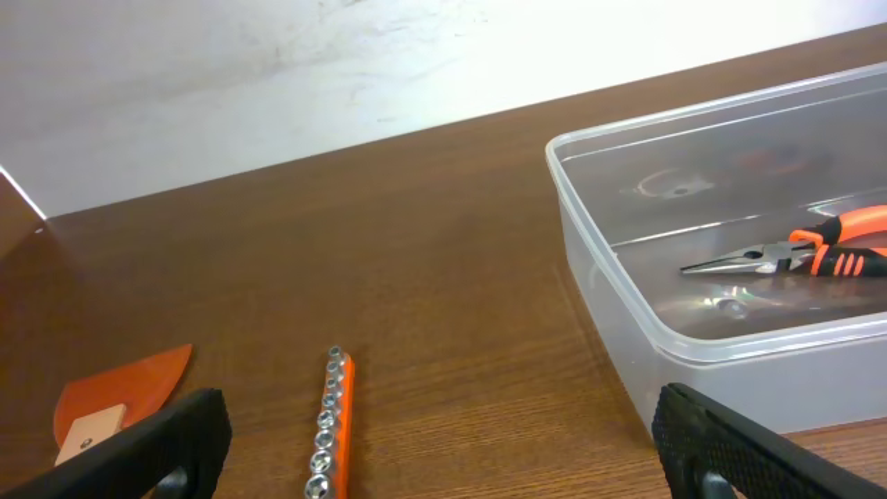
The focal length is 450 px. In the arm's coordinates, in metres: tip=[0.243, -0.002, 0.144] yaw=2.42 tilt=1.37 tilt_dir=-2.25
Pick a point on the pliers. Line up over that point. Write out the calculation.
Pliers: at (805, 254)
Spot straight below the gripper: below the picture
Error right in the picture ≈ 0.212 m
Error up in the picture ≈ 0.176 m
Picture right, in the arm's axes = (cos(yaw), sin(yaw)) = (cos(2.42), sin(2.42)) = (-0.751, 0.661)
Picture up, in the arm's axes = (-sin(yaw), cos(yaw)) = (-0.661, -0.751)
Move = error right · picture right + error up · picture up = 0.212 · (-0.751, 0.661) + 0.176 · (-0.661, -0.751) = (-0.276, 0.008) m
New position = tip + move = (0.243, -0.002) + (-0.276, 0.008) = (-0.033, 0.006) m
Distance to move = √((-0.276)² + 0.008²) = 0.276 m
Already lined up (within 0.02 m)? 0.276 ≥ 0.02, so no
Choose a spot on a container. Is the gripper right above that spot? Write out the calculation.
Container: at (657, 282)
Spot straight below the gripper: below the picture
Error right in the picture ≈ 0.122 m
Error up in the picture ≈ 0.184 m
Picture right, in the arm's axes = (cos(yaw), sin(yaw)) = (cos(2.42), sin(2.42)) = (-0.751, 0.661)
Picture up, in the arm's axes = (-sin(yaw), cos(yaw)) = (-0.661, -0.751)
Move = error right · picture right + error up · picture up = 0.122 · (-0.751, 0.661) + 0.184 · (-0.661, -0.751) = (-0.213, -0.058) m
New position = tip + move = (0.243, -0.002) + (-0.213, -0.058) = (0.030, -0.060) m
Distance to move = √((-0.213)² + (-0.058)²) = 0.221 m
Lined up (within 0.02 m)? 0.221 ≥ 0.02, so no
